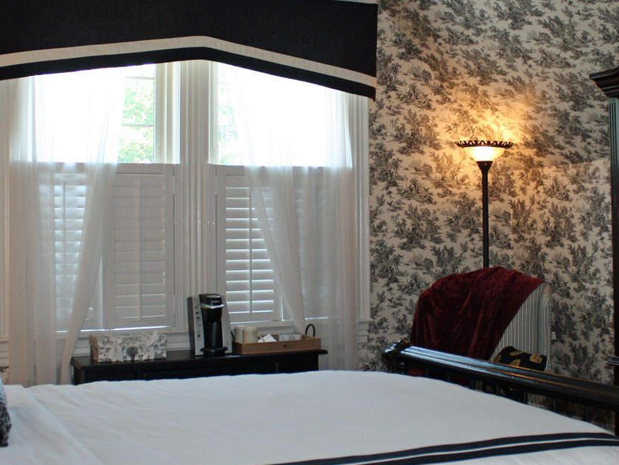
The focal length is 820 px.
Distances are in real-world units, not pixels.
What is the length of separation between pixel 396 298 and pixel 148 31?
76.3 inches

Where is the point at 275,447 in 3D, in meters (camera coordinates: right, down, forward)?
(-0.08, 0.50, 1.94)

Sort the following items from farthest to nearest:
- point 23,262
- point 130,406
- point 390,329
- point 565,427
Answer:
point 390,329 → point 23,262 → point 130,406 → point 565,427

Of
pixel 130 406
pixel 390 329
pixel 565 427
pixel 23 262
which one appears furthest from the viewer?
pixel 390 329

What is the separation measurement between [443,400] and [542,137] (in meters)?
2.35

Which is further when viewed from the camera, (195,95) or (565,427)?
(195,95)

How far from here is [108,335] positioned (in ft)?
12.7

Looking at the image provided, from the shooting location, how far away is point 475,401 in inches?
94.8

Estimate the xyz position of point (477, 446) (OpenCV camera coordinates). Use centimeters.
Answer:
(39, 50, 192)

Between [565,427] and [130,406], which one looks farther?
[130,406]

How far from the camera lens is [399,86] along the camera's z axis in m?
4.64

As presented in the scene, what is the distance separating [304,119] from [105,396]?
6.99ft

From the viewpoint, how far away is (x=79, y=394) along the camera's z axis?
2.70 m

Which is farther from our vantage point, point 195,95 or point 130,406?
point 195,95

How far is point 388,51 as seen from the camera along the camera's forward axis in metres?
4.61

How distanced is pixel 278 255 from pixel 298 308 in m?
0.30

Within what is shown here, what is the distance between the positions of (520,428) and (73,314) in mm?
2466

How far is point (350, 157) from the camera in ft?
14.6

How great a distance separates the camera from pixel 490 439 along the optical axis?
1.97 metres

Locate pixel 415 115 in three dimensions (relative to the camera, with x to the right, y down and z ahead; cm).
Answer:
(61, -67, 468)

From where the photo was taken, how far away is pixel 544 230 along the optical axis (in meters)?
4.54

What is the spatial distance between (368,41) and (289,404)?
8.38 feet

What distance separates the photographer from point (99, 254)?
3989 millimetres
